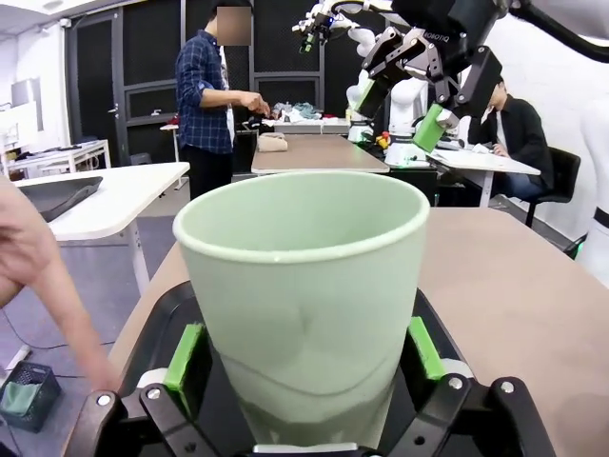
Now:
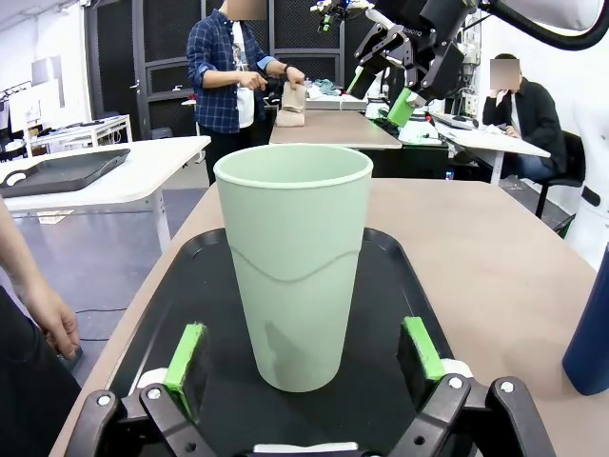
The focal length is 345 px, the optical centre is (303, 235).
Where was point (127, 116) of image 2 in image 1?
[105, 141]
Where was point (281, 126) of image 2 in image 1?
[263, 151]
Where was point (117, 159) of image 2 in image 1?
[88, 188]
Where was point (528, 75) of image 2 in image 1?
[513, 92]
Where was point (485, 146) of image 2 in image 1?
[475, 166]
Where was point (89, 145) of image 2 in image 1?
[67, 170]
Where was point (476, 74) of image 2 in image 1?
hidden
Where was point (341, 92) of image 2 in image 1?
[321, 116]
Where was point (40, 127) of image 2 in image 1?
[18, 150]
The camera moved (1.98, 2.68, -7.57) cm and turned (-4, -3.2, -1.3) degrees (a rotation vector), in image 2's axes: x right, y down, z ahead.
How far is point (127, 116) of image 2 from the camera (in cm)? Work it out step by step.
In image 1: (105, 141)
Lens distortion: too large to triangulate
Depth by eye ≈ 369.3 cm
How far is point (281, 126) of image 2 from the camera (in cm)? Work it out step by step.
In image 1: (263, 151)
Lens distortion: small
With the camera's turn undone = (263, 151) rotated by (4, 3.2, 1.3) degrees = (284, 125)
Shift in x = 284 - 281 = 3 px, too small to triangulate
Depth by eye ≈ 184.4 cm
